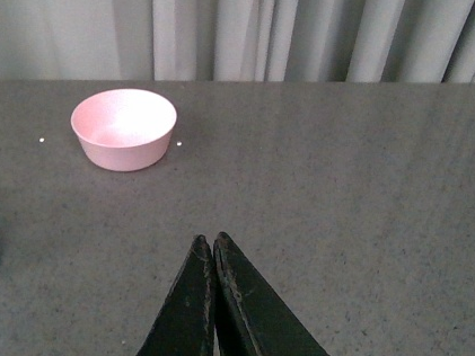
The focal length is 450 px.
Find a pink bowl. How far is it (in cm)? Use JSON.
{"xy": [122, 127], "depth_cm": 56.8}
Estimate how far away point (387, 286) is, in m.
0.38
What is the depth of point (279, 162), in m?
0.52
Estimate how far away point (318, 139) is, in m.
0.56
